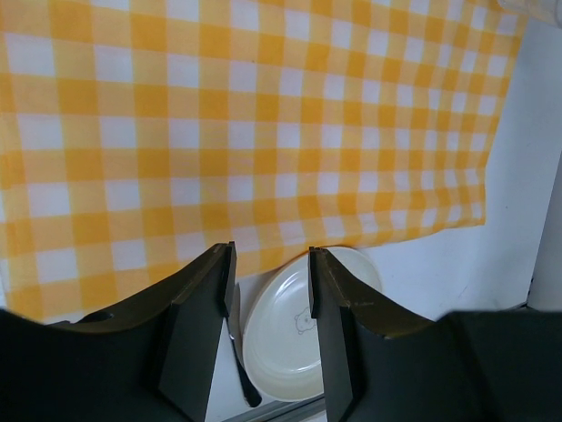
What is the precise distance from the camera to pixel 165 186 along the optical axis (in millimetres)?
309

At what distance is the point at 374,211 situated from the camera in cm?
42.6

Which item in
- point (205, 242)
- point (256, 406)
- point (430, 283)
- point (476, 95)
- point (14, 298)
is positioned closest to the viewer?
point (14, 298)

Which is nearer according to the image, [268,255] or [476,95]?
[268,255]

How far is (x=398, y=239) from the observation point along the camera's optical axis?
45.5 centimetres

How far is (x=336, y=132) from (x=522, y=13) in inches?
11.30

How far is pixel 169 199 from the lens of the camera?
0.313m

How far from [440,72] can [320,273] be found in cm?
40.8

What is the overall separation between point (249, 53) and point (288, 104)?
0.059 m

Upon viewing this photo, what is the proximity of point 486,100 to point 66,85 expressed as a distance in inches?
19.65

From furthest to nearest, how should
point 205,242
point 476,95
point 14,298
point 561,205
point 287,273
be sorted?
point 561,205, point 476,95, point 287,273, point 205,242, point 14,298

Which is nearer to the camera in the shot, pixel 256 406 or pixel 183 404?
pixel 183 404

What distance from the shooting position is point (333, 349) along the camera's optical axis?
0.088 metres

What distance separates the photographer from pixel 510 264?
2.139 feet

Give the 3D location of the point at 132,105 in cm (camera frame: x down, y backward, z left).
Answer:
(-8.3, -28.1, 11.7)

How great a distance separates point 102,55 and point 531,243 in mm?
753

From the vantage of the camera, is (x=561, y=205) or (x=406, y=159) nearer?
(x=406, y=159)

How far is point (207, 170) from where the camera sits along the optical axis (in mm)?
323

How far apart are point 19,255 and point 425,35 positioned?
0.449 meters

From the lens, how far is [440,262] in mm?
544

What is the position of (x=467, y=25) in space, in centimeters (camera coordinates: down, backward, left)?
(-22.6, -43.2, -22.8)

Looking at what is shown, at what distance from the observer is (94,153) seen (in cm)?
27.5

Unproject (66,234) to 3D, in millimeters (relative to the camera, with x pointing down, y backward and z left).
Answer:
(18, -275, 166)
